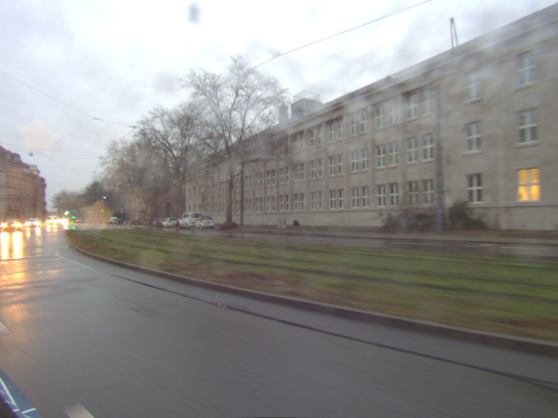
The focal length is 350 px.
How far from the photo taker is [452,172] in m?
25.3

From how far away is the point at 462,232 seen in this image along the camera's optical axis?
2090 cm

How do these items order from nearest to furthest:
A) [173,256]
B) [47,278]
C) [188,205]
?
1. [47,278]
2. [173,256]
3. [188,205]

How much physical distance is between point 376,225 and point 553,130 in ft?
47.1

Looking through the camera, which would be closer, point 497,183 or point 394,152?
point 497,183

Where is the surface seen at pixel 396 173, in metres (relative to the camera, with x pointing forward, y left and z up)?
(29.82, -10.07, 2.95)

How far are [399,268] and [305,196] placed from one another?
104 feet

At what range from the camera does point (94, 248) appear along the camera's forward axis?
49.0 feet

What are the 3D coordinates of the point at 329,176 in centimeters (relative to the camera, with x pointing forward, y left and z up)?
(3732, -542, 343)

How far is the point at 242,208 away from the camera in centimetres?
5415

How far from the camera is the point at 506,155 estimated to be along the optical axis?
22224 millimetres

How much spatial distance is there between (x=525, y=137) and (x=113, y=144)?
77602mm

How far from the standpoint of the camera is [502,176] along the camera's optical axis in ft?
64.0

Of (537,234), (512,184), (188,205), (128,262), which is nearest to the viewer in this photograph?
(128,262)

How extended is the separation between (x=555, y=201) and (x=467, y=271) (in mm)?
16837

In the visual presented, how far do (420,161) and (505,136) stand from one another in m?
6.42

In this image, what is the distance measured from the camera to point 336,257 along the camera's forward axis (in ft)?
35.6

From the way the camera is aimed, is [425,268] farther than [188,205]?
No

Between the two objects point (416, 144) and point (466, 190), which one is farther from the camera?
point (416, 144)

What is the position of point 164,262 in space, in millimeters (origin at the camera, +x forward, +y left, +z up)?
(10096, 3329, -1515)

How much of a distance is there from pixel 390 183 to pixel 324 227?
7.57 metres

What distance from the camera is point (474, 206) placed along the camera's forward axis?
23772mm

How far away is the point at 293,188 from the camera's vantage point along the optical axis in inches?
1689
